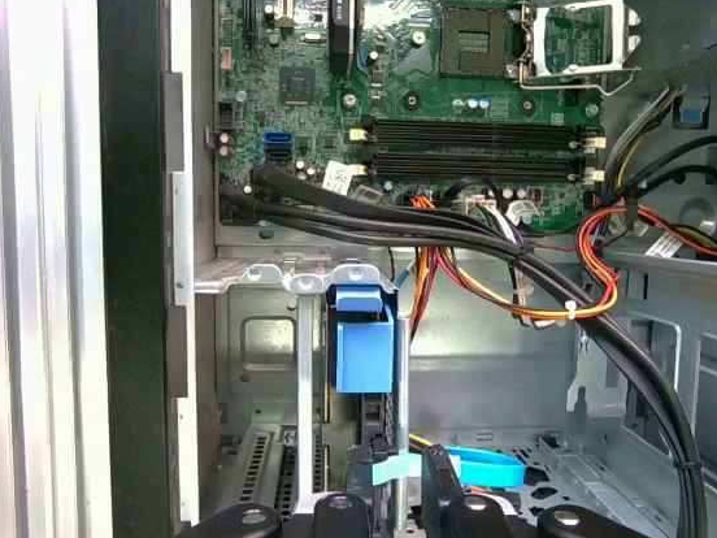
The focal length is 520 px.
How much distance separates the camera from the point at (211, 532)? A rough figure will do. 0.10 meters
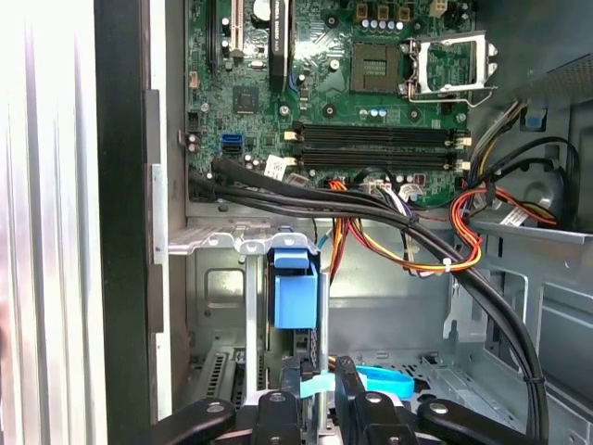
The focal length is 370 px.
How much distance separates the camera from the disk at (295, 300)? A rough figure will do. 0.18 meters
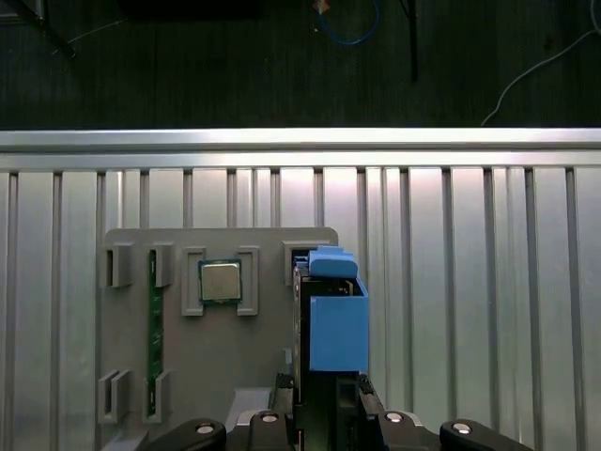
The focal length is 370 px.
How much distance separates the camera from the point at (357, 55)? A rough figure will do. 1.17 meters
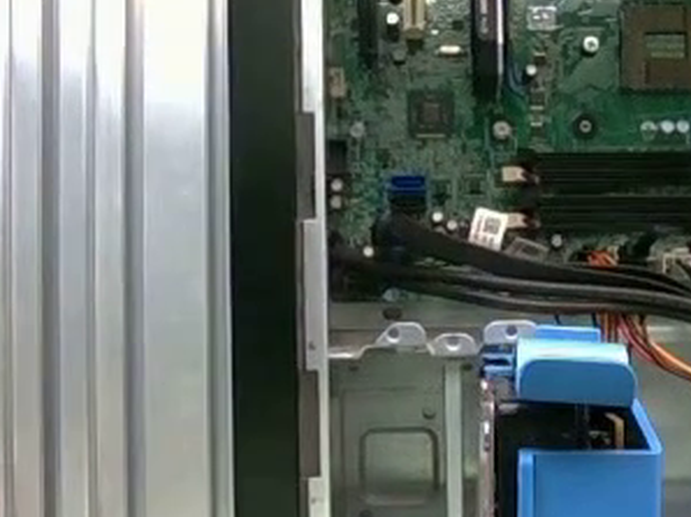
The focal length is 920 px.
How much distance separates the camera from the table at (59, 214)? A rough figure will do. 0.46 meters
